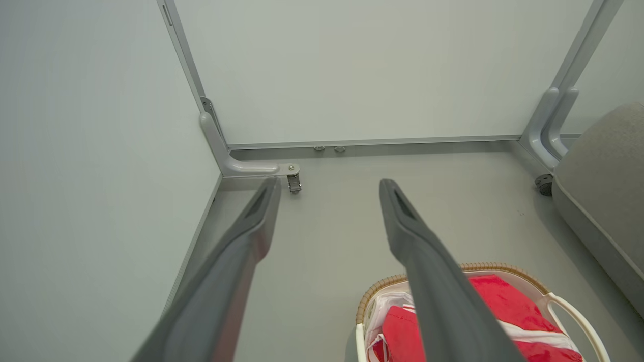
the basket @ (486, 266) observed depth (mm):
385
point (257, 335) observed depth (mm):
468
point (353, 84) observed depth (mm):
632
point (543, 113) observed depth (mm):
689
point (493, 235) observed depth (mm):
593
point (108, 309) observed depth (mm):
306
